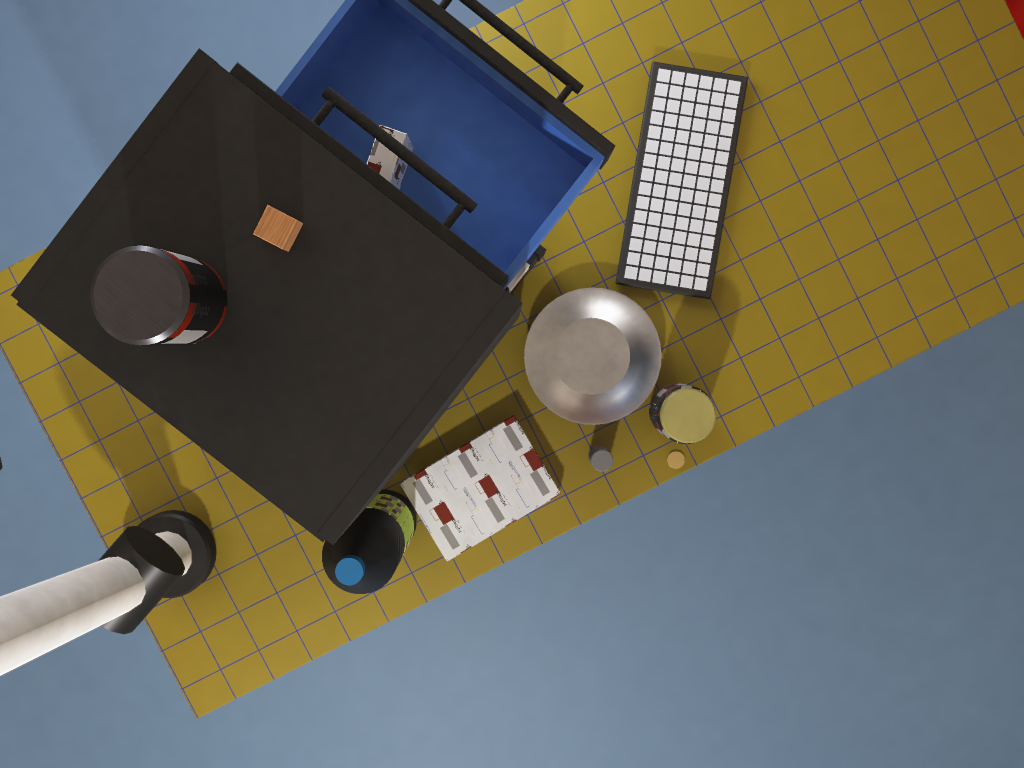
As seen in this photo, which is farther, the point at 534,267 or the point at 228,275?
the point at 534,267

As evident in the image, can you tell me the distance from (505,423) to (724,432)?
0.302 metres

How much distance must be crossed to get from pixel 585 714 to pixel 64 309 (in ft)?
5.012

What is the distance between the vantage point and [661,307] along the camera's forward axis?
1410 millimetres

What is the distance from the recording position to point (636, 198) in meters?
1.390

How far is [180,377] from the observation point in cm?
87.6

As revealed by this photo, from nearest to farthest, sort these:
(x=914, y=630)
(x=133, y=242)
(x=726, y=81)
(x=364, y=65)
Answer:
(x=133, y=242), (x=364, y=65), (x=726, y=81), (x=914, y=630)

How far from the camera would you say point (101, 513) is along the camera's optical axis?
4.664 feet

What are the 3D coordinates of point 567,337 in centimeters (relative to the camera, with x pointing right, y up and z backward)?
(7.6, 6.3, -140.7)

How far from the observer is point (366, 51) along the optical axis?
3.501ft

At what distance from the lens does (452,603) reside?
82.43 inches

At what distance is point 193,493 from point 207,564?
101 millimetres

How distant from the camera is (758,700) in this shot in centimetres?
210.2

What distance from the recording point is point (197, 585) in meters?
1.393

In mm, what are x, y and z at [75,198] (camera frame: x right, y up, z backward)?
(-871, 370, -2060)

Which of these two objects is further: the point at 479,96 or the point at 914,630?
the point at 914,630

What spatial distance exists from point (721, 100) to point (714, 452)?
47.5cm
